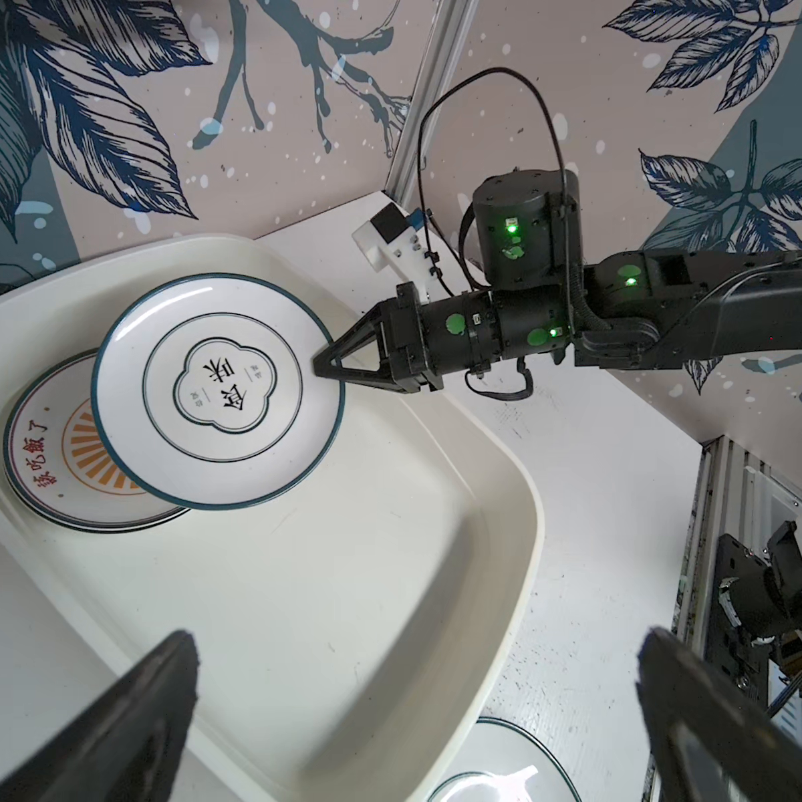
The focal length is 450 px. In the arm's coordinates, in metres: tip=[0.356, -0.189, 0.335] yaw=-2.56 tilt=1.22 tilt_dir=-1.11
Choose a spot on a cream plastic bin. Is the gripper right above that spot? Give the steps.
Cream plastic bin: at (346, 594)
Going straight down, the gripper lands at: (271, 776)
Gap right in the image: about 0.042 m
Gap up in the image: about 0.121 m
Image right, in the arm's axes = (cos(yaw), sin(yaw)) = (cos(-2.56), sin(-2.56)) = (-0.836, -0.549)
Image up, in the arm's axes = (-sin(yaw), cos(yaw)) = (0.549, -0.836)
Move = gap right * image right + gap up * image up = 0.042 * (-0.836, -0.549) + 0.121 * (0.549, -0.836) = (0.031, -0.124) m
Goal = tip + move = (0.356, -0.189) + (0.031, -0.124) = (0.387, -0.313) m
Distance to move = sqrt(0.031^2 + (-0.124)^2) = 0.128 m
Lined up (within 0.02 m)? 0.128 >= 0.02, so no
